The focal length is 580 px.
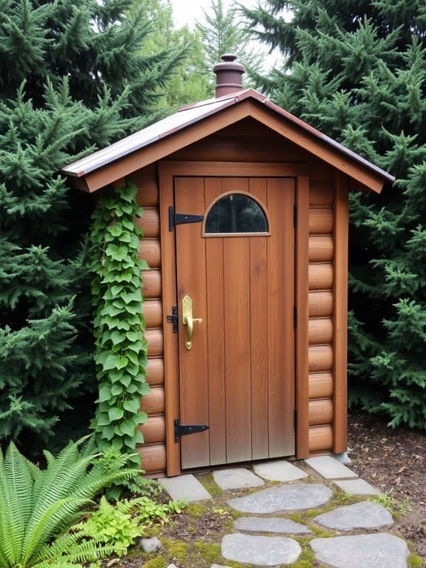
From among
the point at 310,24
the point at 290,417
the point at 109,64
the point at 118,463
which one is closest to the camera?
the point at 118,463

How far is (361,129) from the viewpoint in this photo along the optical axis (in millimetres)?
6180

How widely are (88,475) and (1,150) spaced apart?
8.35 feet

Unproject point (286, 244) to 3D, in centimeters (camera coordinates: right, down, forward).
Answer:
(60, -32, 475)

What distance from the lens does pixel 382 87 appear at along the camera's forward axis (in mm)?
5906

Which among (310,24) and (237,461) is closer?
(237,461)

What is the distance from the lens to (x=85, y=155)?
16.4 ft

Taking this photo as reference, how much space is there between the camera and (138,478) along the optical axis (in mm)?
4266

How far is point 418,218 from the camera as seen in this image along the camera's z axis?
230 inches

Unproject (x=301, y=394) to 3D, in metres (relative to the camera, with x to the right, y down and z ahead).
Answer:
(0.75, 0.93, 4.89)

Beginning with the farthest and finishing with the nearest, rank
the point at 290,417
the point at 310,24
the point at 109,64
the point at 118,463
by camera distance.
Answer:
the point at 310,24 → the point at 109,64 → the point at 290,417 → the point at 118,463

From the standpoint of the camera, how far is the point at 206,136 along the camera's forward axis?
14.3 ft

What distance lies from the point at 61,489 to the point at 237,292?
6.36ft

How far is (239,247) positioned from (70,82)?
9.41ft

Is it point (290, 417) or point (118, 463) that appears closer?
point (118, 463)

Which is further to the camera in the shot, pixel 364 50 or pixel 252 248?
pixel 364 50

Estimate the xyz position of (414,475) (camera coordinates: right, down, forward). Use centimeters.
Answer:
(168, 160, 484)

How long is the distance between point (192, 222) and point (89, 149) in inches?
46.9

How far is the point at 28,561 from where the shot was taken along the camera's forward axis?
11.1 feet

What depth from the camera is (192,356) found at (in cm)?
460

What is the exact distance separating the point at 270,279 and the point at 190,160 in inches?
45.1

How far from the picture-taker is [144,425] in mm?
4539

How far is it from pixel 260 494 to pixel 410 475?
141 cm
